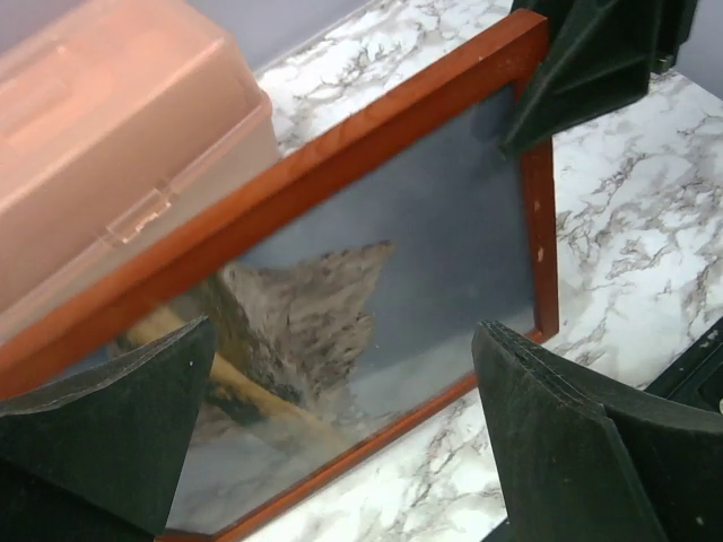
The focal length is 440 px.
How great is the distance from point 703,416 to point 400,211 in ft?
0.625

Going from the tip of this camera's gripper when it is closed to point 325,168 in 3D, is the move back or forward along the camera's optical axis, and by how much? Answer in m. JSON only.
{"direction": "forward", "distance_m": 0.058}

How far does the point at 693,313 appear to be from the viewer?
1.685ft

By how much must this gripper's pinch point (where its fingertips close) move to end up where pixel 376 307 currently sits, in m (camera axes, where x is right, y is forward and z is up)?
(0.014, 0.146, -0.002)

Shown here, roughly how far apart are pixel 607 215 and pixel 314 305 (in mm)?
471

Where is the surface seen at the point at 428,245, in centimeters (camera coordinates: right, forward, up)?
(4.1, 28.0, 1.9)

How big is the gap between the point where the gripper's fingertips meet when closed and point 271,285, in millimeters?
102

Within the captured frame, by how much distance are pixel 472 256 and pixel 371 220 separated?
0.329ft

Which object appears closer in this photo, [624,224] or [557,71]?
[557,71]

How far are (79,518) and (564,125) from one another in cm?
25.6

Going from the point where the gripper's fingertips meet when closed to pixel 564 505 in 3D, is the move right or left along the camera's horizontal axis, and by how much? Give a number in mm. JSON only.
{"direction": "right", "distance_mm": 46}

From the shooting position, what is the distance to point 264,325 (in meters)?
0.259

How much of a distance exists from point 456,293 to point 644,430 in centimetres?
26.7

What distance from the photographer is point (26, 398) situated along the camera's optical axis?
0.086 m

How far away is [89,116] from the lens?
0.435 metres

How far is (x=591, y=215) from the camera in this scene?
0.574 metres

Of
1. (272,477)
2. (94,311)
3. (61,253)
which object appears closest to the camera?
(94,311)

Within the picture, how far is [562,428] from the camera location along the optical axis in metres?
0.087

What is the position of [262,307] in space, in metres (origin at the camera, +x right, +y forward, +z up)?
(-0.057, 0.248, -0.018)

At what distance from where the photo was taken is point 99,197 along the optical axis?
1.500 feet

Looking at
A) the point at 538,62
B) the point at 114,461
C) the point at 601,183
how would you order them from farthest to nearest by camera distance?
1. the point at 601,183
2. the point at 538,62
3. the point at 114,461

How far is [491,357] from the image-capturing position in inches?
5.16

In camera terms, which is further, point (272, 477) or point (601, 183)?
point (601, 183)

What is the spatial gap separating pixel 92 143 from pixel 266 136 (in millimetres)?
213

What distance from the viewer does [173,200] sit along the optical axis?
1.695 feet

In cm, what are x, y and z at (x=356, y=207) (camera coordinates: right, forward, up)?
(-0.4, 23.0, 3.6)

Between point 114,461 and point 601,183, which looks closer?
point 114,461
